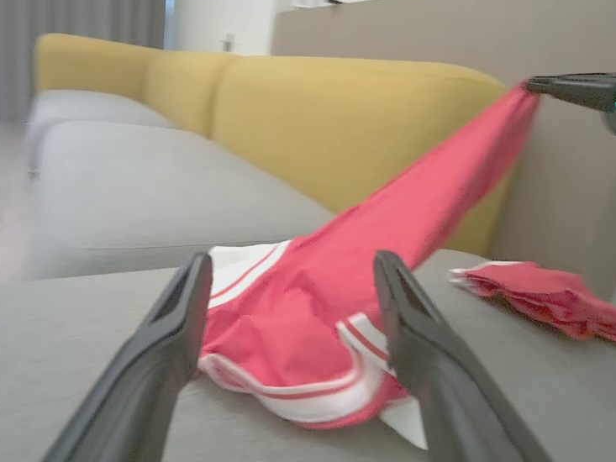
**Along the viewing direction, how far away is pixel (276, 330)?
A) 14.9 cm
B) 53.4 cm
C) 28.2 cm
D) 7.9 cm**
C)

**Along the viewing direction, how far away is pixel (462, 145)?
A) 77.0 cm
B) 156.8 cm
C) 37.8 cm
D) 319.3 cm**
C)

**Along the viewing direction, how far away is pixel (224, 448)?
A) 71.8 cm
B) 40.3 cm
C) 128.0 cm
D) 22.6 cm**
D)

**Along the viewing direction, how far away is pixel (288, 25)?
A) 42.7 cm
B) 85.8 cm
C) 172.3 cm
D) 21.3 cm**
C)

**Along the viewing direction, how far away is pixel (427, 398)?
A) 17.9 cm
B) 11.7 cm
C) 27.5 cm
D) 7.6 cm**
D)

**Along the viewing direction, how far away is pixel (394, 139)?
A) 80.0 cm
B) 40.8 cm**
A)

